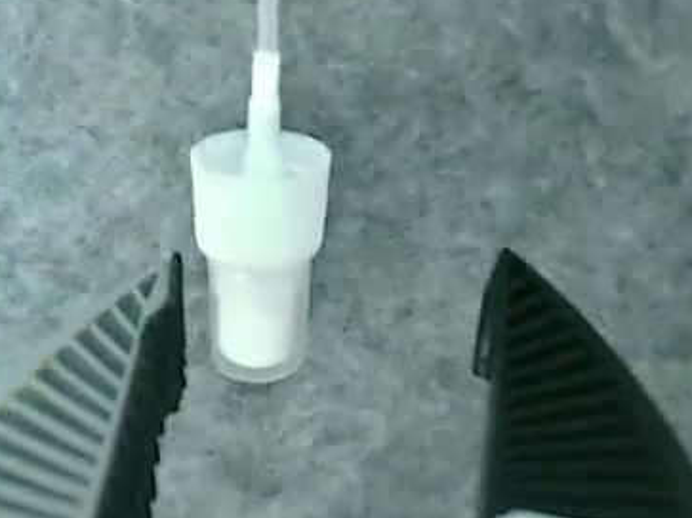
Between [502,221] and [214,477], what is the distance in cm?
7.6

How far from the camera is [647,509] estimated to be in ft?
0.291

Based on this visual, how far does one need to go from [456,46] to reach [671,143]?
0.044 m

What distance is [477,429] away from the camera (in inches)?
6.97

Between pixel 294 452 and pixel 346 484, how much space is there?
0.013 metres

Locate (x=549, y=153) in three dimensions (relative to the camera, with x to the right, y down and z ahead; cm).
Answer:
(3.6, -1.9, 15.6)

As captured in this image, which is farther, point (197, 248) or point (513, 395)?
point (197, 248)

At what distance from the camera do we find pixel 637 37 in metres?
0.150

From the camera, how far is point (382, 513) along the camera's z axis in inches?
7.17

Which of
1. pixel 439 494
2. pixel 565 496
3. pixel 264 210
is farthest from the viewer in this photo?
pixel 439 494

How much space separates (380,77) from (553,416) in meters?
0.069

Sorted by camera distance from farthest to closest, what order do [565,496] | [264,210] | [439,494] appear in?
[439,494] → [264,210] → [565,496]

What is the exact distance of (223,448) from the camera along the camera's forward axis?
0.172m

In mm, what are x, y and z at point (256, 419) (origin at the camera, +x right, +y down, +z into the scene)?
(-18, 31, 170)

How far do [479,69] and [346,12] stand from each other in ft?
0.083

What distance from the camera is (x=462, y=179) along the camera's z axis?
0.156m

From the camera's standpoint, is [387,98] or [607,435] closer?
[607,435]

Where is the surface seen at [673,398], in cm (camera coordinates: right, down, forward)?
(6.5, 2.7, 17.9)

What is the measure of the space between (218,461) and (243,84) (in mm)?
76

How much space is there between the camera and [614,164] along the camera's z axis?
158 millimetres

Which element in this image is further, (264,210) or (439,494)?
(439,494)

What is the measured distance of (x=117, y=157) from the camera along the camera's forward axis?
14.6cm

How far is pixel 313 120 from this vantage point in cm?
14.8
